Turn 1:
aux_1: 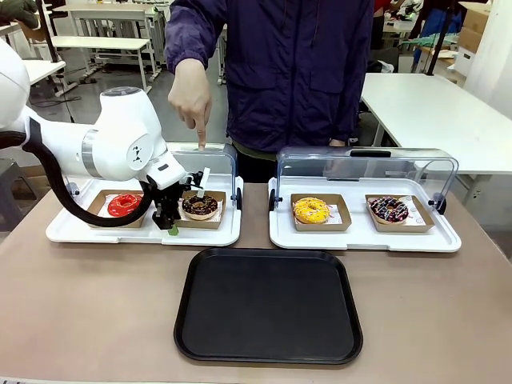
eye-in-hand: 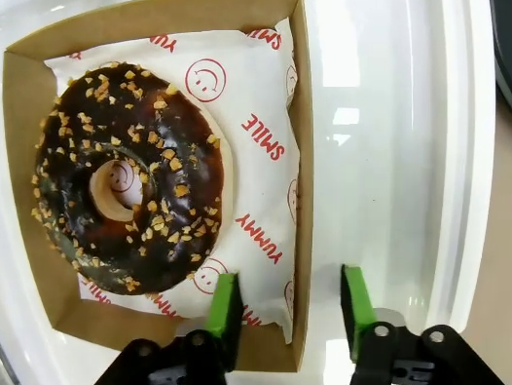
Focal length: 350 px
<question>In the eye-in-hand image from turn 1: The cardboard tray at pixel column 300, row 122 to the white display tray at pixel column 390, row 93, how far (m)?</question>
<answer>0.039 metres</answer>
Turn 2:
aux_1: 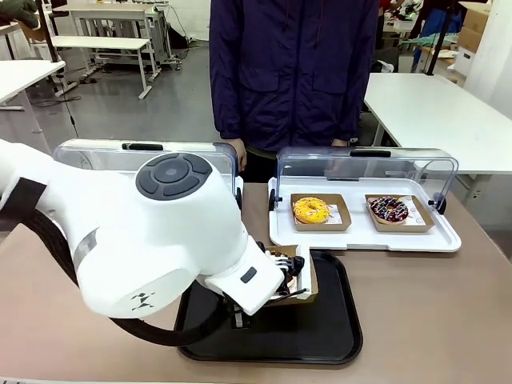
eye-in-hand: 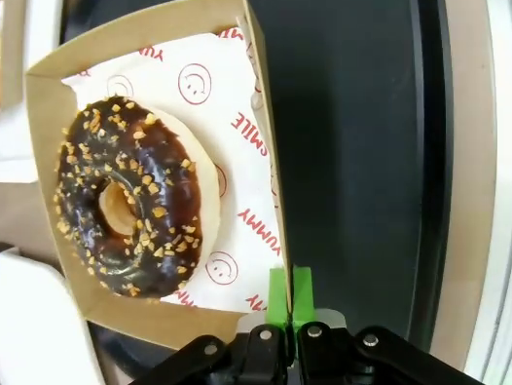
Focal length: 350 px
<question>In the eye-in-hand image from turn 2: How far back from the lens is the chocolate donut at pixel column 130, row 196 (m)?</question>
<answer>0.142 metres</answer>
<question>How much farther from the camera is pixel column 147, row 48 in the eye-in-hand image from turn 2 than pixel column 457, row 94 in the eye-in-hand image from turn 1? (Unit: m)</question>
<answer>0.046 metres</answer>
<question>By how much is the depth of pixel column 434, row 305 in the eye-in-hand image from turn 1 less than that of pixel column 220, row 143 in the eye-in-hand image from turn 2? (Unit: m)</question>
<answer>0.027 metres</answer>
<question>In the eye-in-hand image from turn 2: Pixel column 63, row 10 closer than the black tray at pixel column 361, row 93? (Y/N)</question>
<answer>N</answer>
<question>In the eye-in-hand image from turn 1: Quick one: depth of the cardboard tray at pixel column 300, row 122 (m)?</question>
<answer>0.126 metres</answer>
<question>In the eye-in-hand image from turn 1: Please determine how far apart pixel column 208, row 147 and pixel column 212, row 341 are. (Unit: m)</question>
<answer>0.063 metres</answer>
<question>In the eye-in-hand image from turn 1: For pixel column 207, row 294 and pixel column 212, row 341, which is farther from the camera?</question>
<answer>Pixel column 207, row 294</answer>
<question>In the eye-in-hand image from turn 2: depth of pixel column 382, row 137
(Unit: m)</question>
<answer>0.184 metres</answer>
